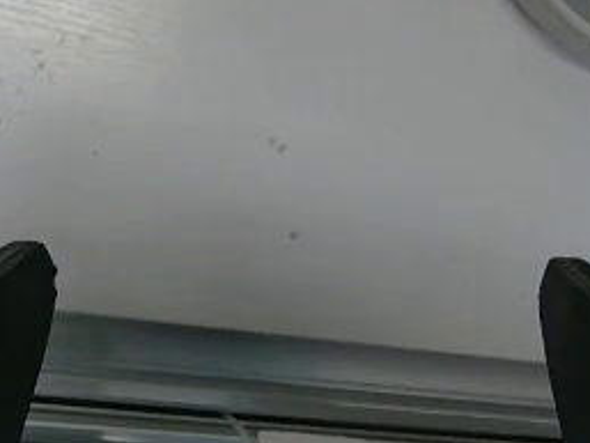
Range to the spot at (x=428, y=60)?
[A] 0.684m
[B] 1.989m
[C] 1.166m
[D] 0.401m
D
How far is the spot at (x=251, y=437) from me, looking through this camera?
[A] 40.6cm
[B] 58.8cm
A
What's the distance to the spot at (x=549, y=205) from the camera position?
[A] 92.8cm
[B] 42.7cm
B
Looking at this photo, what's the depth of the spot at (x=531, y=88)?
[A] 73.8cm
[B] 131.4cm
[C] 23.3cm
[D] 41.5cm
D
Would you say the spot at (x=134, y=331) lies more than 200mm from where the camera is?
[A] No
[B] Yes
B
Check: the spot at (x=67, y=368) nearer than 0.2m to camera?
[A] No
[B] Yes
A
